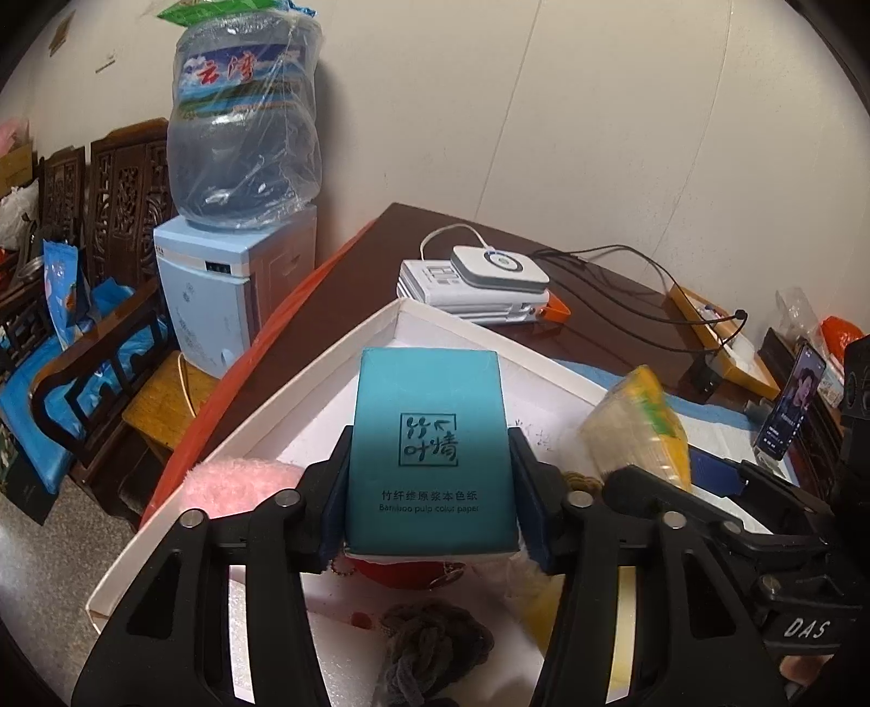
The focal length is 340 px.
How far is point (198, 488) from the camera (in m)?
0.101
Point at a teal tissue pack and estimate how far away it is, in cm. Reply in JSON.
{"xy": [430, 484], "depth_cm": 9.0}
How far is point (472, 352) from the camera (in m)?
0.119
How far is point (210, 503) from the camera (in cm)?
9.9
